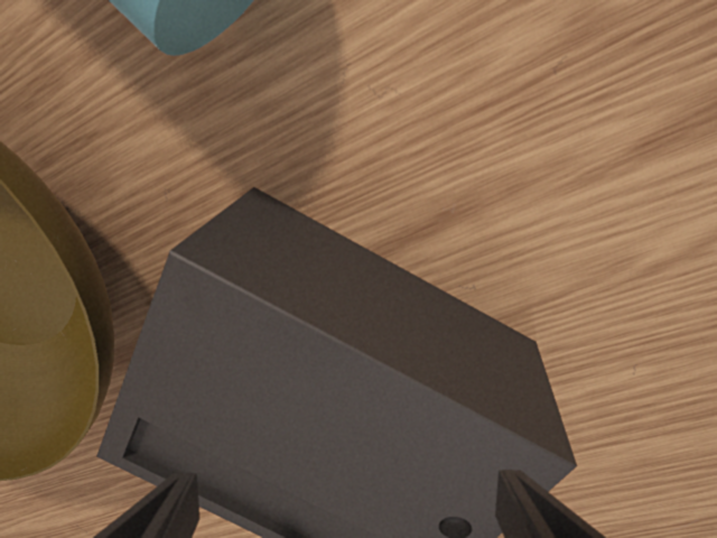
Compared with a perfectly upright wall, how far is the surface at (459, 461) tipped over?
90°
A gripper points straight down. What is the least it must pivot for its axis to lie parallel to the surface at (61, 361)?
58°
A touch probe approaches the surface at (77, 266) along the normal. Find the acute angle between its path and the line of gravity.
81°
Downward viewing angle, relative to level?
63°
